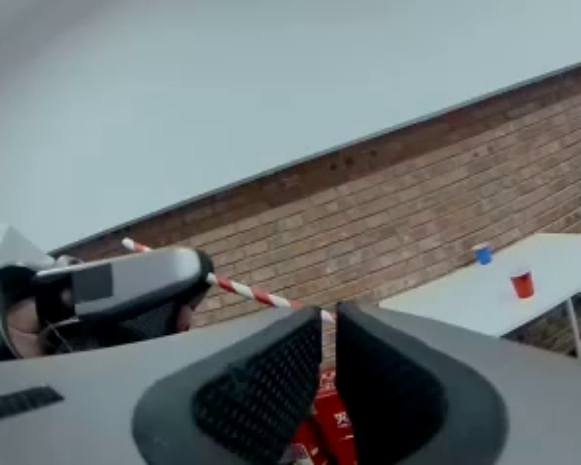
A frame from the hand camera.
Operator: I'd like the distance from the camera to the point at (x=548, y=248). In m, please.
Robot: 0.938 metres
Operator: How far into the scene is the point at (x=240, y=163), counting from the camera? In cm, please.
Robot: 126.1 centimetres
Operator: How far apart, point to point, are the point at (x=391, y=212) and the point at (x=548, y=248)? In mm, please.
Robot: 681 millimetres
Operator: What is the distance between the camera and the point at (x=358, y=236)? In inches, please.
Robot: 52.4 inches
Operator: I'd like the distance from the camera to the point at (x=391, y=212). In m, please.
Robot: 1.299 metres
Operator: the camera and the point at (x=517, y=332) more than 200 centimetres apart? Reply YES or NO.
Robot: NO
